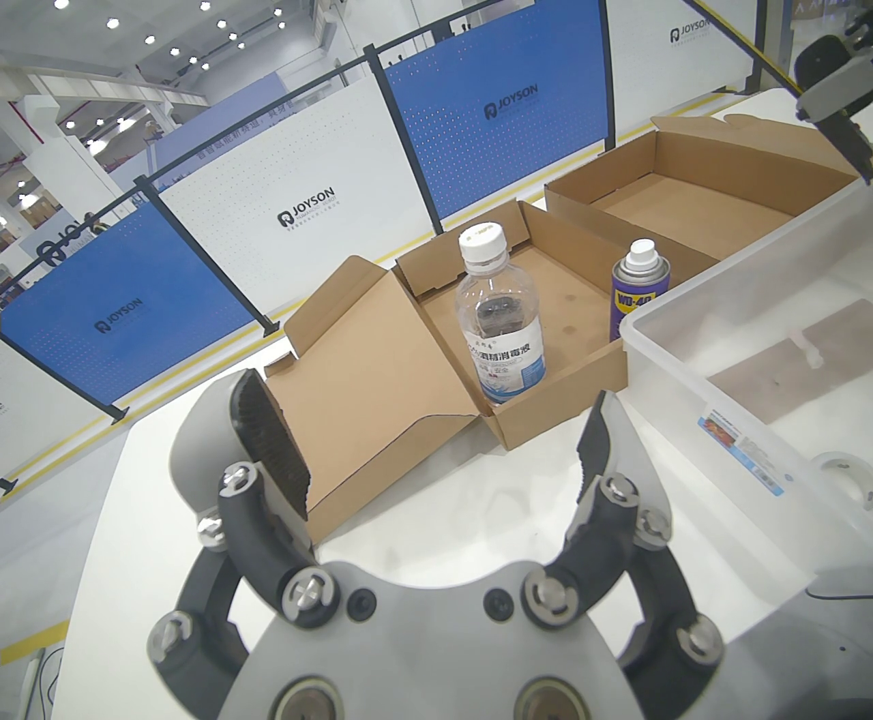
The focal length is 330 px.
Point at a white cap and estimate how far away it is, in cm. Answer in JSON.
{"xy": [483, 243], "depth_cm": 21.0}
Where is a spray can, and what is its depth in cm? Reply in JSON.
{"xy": [641, 276], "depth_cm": 25.9}
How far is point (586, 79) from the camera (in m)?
2.078
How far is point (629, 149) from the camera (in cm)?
48.7
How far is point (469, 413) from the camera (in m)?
0.268
